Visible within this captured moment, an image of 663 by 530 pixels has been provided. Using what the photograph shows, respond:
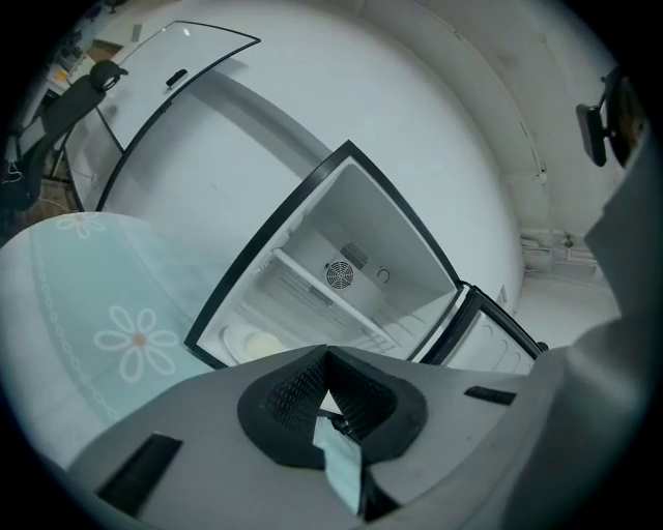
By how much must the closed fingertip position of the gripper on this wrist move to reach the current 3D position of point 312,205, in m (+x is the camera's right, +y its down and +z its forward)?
(-0.041, -0.154, 0.139)

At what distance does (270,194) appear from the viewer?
72.6 cm

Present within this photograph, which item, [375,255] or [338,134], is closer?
[375,255]

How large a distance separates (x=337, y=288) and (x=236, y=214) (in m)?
0.638

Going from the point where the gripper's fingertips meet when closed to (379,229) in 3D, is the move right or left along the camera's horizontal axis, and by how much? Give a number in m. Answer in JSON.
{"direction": "right", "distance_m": 0.099}

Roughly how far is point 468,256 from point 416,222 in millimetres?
1125

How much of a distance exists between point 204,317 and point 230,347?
7.9cm

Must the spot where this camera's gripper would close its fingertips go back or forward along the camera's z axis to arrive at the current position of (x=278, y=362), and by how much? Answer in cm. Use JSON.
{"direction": "back", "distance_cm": 3.2}

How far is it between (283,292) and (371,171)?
363 millimetres

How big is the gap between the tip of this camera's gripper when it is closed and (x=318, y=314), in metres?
0.364

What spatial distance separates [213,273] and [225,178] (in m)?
0.518

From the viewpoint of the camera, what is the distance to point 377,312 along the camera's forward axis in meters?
0.477

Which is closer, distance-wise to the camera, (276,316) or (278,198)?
(276,316)

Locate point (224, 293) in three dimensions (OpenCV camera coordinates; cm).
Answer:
(-16.1, 4.2, 20.5)

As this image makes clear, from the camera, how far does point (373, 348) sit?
1.274 ft

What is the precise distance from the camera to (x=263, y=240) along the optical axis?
209 millimetres

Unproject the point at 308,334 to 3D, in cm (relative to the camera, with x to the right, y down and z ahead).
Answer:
(-7.4, 21.6, 45.9)

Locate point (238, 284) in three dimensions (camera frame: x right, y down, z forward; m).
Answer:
(-0.137, 0.027, 0.209)

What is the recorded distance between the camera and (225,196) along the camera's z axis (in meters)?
0.669

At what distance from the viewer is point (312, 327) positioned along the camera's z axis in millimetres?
460

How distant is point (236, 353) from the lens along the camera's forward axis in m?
0.240

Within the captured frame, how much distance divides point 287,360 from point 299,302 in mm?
369

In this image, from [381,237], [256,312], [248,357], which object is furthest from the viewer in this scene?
[256,312]

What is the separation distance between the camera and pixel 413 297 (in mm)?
397

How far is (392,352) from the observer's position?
33.7cm

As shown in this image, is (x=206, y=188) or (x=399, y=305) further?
(x=206, y=188)

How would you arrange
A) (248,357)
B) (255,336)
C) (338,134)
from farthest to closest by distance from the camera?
1. (338,134)
2. (255,336)
3. (248,357)
